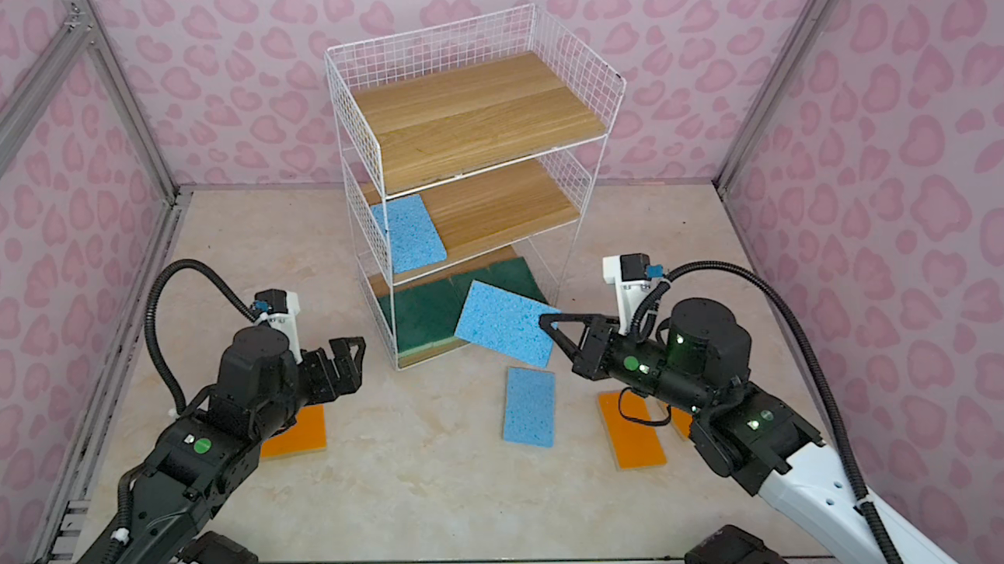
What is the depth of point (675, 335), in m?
0.563
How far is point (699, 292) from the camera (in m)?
1.060
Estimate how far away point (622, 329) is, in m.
0.640
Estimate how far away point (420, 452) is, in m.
0.881
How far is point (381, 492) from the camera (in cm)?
84.5
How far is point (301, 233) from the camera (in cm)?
116.0
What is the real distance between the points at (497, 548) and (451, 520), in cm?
7.2
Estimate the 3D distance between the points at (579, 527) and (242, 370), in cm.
54.3
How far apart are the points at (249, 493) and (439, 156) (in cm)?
56.1
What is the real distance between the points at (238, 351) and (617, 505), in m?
0.598
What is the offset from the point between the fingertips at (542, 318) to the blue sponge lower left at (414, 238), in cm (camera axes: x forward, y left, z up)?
8.0, 16.0, 9.8
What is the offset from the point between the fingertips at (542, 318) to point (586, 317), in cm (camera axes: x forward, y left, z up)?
-5.2, -3.9, 0.8
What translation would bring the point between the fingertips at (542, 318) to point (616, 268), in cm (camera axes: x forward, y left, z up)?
-6.3, -7.0, 6.6
